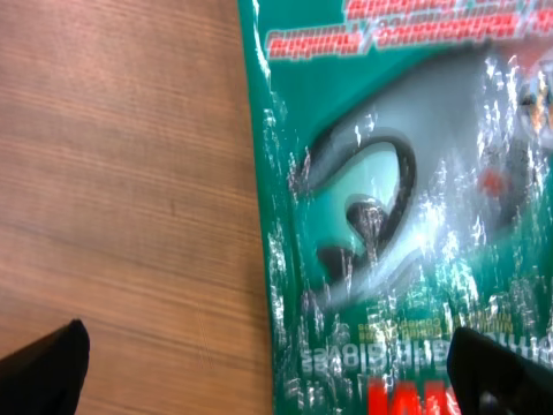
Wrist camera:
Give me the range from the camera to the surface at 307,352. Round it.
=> 17 cm
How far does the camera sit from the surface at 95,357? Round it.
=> 18 cm
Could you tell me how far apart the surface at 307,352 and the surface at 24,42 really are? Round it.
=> 18 cm
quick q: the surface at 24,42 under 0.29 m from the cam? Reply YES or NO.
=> YES
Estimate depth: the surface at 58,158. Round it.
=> 16 cm
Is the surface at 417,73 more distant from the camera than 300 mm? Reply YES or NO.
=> NO
